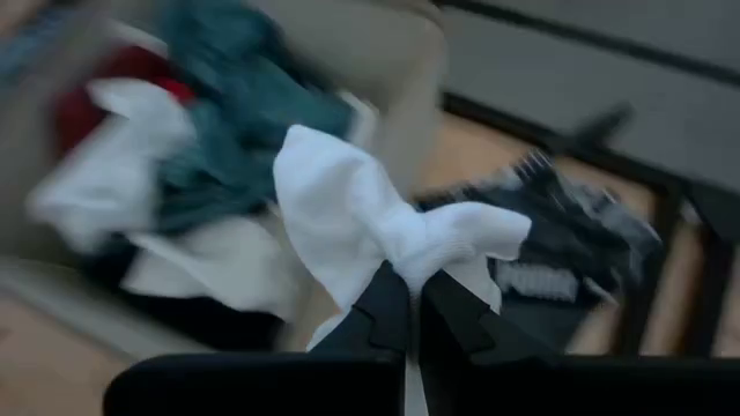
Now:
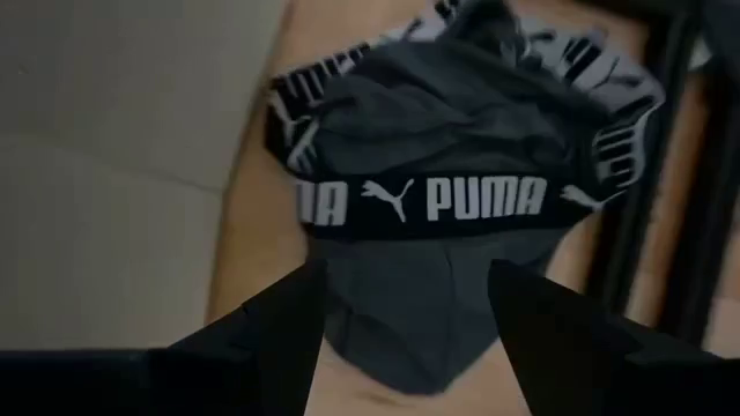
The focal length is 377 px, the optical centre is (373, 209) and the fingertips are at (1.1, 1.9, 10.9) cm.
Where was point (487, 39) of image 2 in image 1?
[542, 190]
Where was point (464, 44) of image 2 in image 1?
[532, 194]
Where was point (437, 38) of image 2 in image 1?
[518, 190]
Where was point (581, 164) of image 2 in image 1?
[600, 270]
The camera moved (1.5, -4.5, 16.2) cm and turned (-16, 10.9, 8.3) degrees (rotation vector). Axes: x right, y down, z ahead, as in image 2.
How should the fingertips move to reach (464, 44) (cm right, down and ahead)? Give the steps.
Match in image 1: (532, 194)
Lens distortion: small, but the shift is too small to rely on once the turn is undone
Depth ≈ 25.3 cm
Right of the camera = (x - centre x) · depth / focal length = (464 - 373) · 25.3 / 377 = 6.1 cm
Down from the camera = (y - centre y) · depth / focal length = (44 - 209) · 25.3 / 377 = -11.1 cm
From the fingertips = (right, down, depth) - fingertips = (6.1, -11.1, 25.3) - (1.1, 1.9, 10.9) = (5.0, -13.0, 14.4) cm
Between the fingers? no
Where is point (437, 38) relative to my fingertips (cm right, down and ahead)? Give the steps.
Match in image 1: (518, 190)
Lens distortion: small, but the shift is too small to rely on once the turn is undone
Depth ≈ 25.3 cm
Right of the camera = (x - centre x) · depth / focal length = (437 - 373) · 25.3 / 377 = 4.3 cm
Down from the camera = (y - centre y) · depth / focal length = (38 - 209) · 25.3 / 377 = -11.5 cm
From the fingertips = (right, down, depth) - fingertips = (4.3, -11.5, 25.3) - (1.1, 1.9, 10.9) = (3.2, -13.4, 14.4) cm
Between the fingers? no
